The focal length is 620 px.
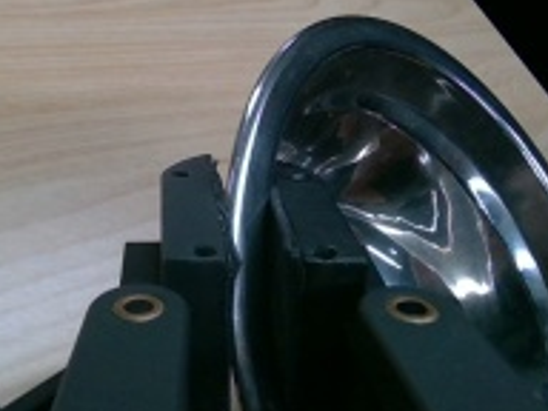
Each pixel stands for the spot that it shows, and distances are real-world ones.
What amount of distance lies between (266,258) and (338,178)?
0.297 feet

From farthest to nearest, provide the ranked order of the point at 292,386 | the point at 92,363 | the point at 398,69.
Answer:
1. the point at 398,69
2. the point at 292,386
3. the point at 92,363

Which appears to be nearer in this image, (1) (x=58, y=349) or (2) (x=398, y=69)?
(1) (x=58, y=349)

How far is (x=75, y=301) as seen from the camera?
0.556 feet

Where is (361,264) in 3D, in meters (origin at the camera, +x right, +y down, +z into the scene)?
(0.011, 0.007, 0.081)

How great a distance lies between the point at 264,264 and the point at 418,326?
0.092 ft

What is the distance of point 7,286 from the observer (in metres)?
0.158

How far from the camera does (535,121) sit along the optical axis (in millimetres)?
457

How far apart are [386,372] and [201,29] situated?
0.229 m

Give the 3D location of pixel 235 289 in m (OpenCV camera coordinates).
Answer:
(-0.006, 0.012, 0.089)

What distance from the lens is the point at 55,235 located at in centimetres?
17.5

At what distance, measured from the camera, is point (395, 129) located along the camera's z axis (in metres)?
0.188

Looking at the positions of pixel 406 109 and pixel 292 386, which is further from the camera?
pixel 406 109

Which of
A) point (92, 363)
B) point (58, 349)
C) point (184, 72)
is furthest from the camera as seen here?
point (184, 72)

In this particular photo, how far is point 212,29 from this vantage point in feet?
0.908

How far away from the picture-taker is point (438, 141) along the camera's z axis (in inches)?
7.57

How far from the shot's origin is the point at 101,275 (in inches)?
7.03

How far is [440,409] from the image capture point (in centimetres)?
6.0

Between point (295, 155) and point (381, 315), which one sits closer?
point (381, 315)

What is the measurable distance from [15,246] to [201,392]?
0.345 ft

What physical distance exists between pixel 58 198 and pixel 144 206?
30 mm

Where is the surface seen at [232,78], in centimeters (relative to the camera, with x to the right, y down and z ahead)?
(-1.8, -5.5, 26.7)

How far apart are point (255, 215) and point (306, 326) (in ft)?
0.070
